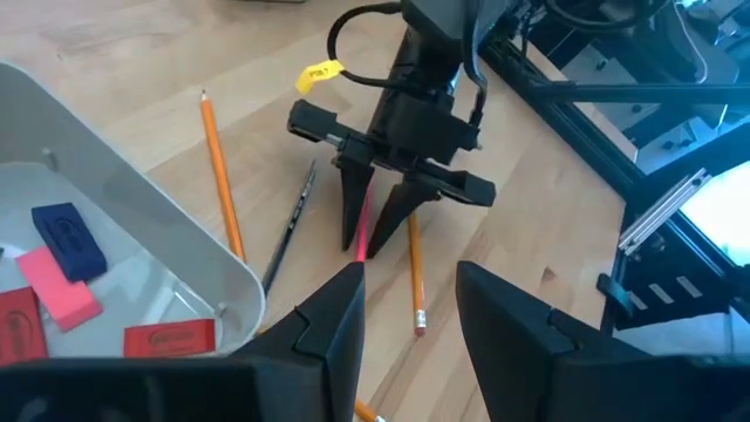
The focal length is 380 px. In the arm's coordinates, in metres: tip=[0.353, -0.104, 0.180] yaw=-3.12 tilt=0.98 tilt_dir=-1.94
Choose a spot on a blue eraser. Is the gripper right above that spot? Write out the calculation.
Blue eraser: at (59, 222)
Spot straight below the gripper: (256, 365)
Gap right in the picture ~ -0.132 m
Gap up in the picture ~ 0.072 m
Picture right, in the arm's axes = (cos(yaw), sin(yaw)) = (cos(-3.12), sin(-3.12)) = (-1.000, -0.022)
Picture up, in the arm's axes = (-sin(yaw), cos(yaw)) = (0.022, -1.000)
Move = gap right * picture right + gap up * picture up = -0.132 * (-1.000, -0.022) + 0.072 * (0.022, -1.000) = (0.134, -0.069) m
New position = tip + move = (0.353, -0.104) + (0.134, -0.069) = (0.487, -0.173) m
Length of the move = sqrt(0.134**2 + (-0.069)**2) = 0.151 m
Lined up (within 0.02 m)? 0.151 >= 0.02, so no
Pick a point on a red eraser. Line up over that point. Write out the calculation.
Red eraser: at (172, 339)
Spot straight below the gripper: (256, 365)
Gap right in the picture ~ -0.054 m
Gap up in the picture ~ 0.011 m
Picture right, in the arm's axes = (cos(yaw), sin(yaw)) = (cos(-3.12), sin(-3.12)) = (-1.000, -0.022)
Picture up, in the arm's axes = (-sin(yaw), cos(yaw)) = (0.022, -1.000)
Move = gap right * picture right + gap up * picture up = -0.054 * (-1.000, -0.022) + 0.011 * (0.022, -1.000) = (0.054, -0.010) m
New position = tip + move = (0.353, -0.104) + (0.054, -0.010) = (0.407, -0.114) m
Length of the move = sqrt(0.054**2 + (-0.010)**2) = 0.055 m
Lined up already (within 0.02 m)? 0.055 >= 0.02, so no
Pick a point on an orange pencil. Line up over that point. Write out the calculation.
Orange pencil: at (206, 110)
Spot straight below the gripper: (256, 365)
Gap right in the picture ~ -0.073 m
Gap up in the picture ~ 0.197 m
Picture right, in the arm's axes = (cos(yaw), sin(yaw)) = (cos(-3.12), sin(-3.12)) = (-1.000, -0.022)
Picture up, in the arm's axes = (-sin(yaw), cos(yaw)) = (0.022, -1.000)
Move = gap right * picture right + gap up * picture up = -0.073 * (-1.000, -0.022) + 0.197 * (0.022, -1.000) = (0.077, -0.195) m
New position = tip + move = (0.353, -0.104) + (0.077, -0.195) = (0.430, -0.299) m
Length of the move = sqrt(0.077**2 + (-0.195)**2) = 0.210 m
Lined up already (within 0.02 m)? 0.210 >= 0.02, so no
